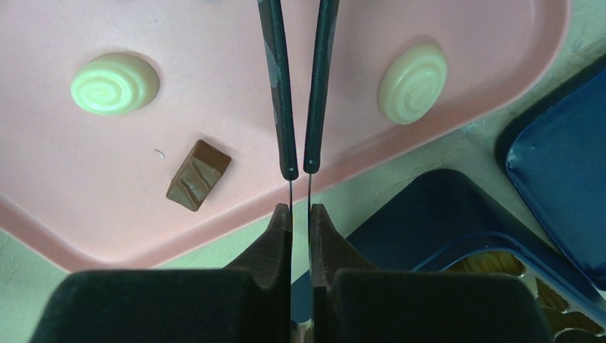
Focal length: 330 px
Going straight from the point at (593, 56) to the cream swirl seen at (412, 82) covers 4 in.
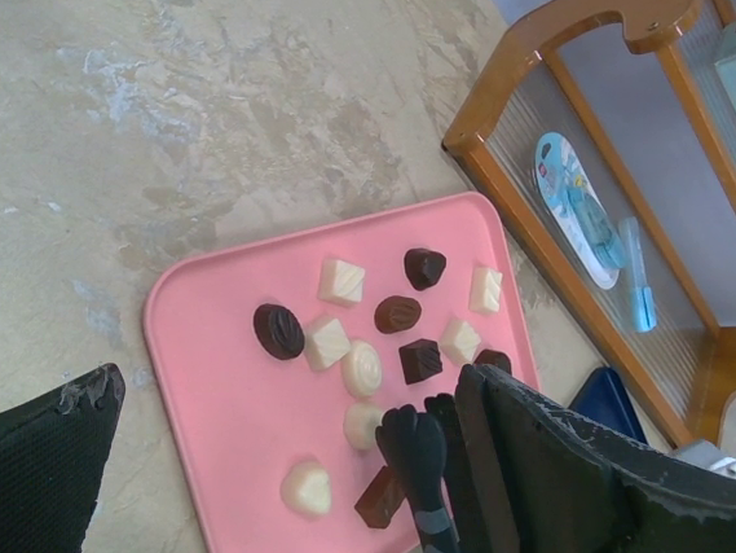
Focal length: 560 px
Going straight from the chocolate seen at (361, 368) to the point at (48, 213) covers 8 in.
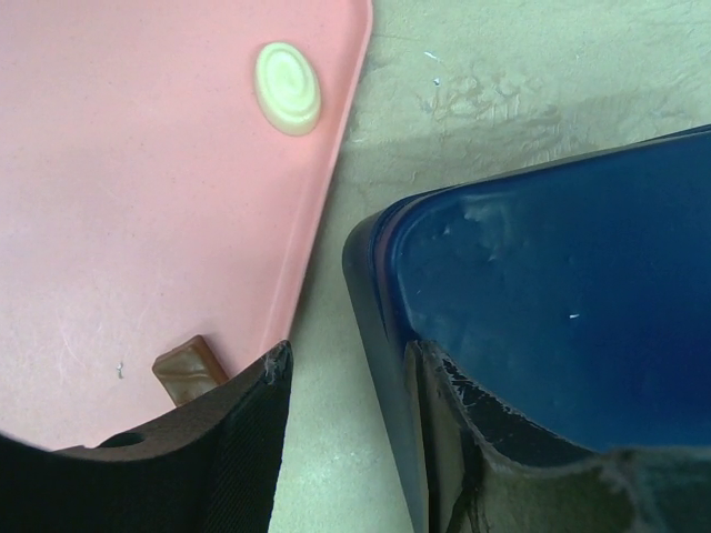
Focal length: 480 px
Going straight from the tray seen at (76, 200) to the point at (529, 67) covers 9 in.
